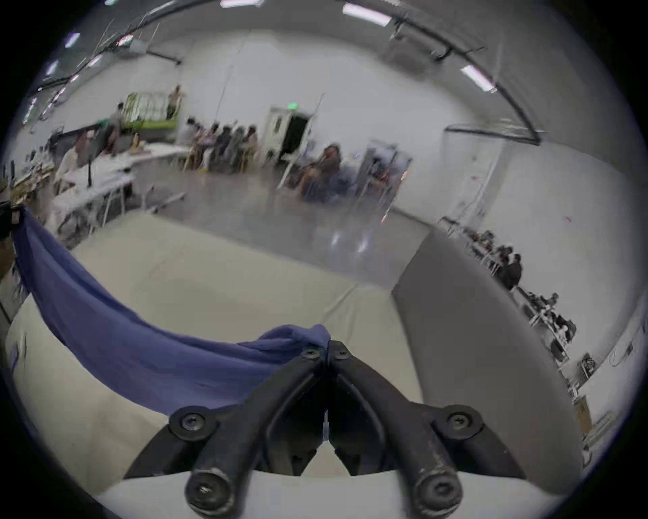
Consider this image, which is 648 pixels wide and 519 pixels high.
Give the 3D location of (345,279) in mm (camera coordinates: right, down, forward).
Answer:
(125, 121, 1133)

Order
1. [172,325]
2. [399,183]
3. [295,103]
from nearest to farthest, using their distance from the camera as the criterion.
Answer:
[172,325] → [295,103] → [399,183]

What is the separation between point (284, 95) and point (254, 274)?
257.66 inches

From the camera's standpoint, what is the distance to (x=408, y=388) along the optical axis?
2.047 feet

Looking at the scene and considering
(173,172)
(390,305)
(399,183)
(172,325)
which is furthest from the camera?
(399,183)

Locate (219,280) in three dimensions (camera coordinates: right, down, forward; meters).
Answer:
(-0.474, 0.096, 0.786)

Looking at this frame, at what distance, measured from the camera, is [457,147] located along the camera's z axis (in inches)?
204.94

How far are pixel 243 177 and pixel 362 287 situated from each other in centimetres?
424.7

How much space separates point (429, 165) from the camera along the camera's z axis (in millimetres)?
5712

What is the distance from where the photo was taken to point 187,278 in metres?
0.71

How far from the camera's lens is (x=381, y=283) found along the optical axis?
7.334 ft

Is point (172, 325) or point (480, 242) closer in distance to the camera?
point (172, 325)

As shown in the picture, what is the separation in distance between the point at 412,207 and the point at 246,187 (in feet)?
19.18

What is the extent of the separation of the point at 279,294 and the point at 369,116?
21.446 ft

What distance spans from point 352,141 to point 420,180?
2818mm

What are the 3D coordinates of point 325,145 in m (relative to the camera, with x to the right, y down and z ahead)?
(0.047, -3.714, 5.570)

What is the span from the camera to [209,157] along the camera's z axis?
3.46 meters

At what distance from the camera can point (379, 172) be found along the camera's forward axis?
19.764 ft

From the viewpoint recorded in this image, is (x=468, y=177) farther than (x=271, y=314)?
Yes

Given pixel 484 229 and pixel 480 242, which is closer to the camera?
pixel 480 242

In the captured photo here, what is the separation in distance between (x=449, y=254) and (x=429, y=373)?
1.683 feet

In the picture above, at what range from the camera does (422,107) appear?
4.62m

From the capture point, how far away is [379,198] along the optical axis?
6542 mm
